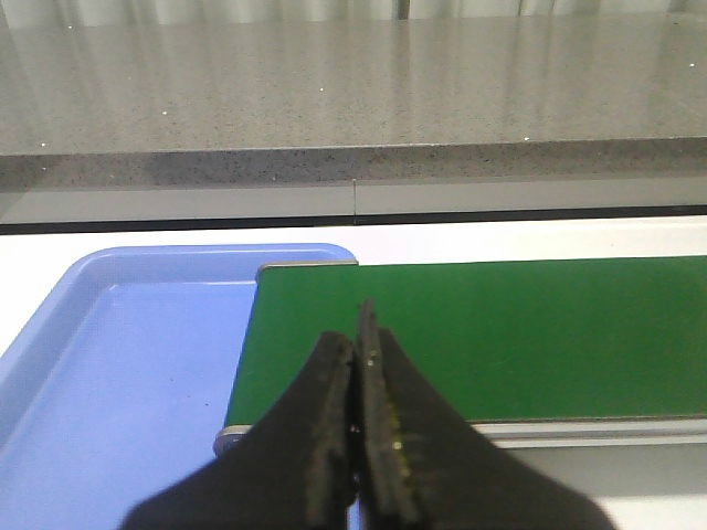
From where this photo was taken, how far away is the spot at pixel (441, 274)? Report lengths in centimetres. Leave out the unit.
40.5
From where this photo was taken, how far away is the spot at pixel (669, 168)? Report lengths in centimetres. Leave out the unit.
55.9
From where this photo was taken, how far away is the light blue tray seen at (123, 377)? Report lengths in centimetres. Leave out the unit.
41.2
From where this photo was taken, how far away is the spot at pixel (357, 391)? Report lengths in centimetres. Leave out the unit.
10.3
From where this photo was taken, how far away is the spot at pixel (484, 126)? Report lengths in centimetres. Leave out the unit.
57.8
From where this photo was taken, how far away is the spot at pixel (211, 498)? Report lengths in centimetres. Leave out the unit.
5.6
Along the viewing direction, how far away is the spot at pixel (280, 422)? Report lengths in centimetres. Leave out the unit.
7.6
